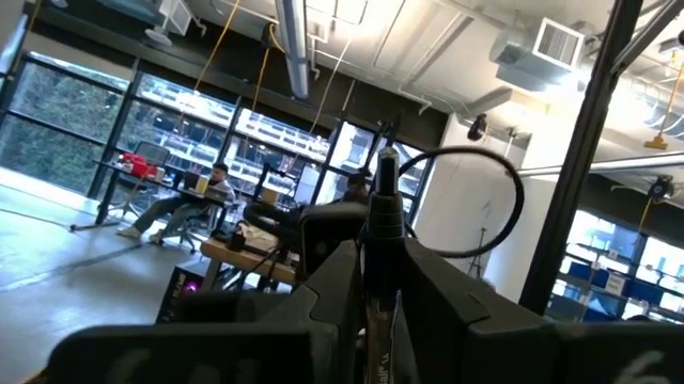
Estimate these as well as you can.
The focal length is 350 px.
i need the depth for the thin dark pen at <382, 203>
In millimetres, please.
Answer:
It's about 95 mm away.
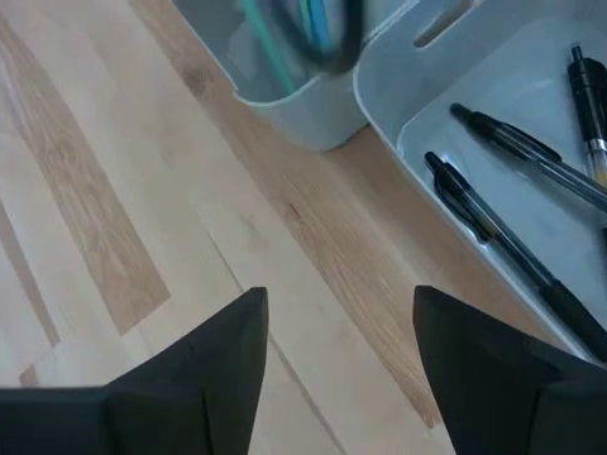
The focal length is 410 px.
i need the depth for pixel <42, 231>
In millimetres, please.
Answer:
It's about 305 mm away.
